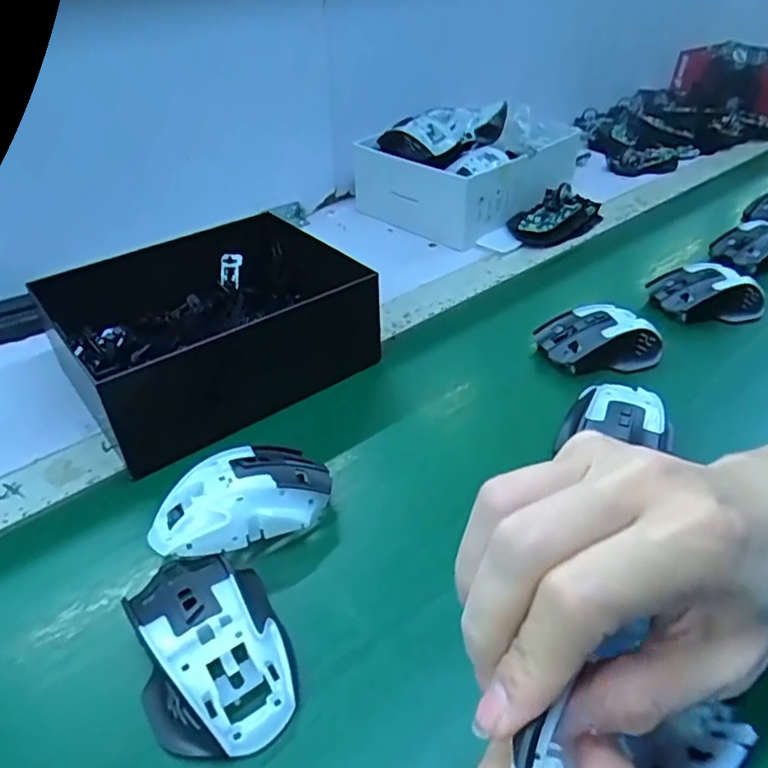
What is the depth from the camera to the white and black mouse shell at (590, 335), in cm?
53.3
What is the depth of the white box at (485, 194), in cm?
77.9
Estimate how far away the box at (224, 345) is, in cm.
51.6
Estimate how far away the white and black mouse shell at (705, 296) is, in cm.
58.9
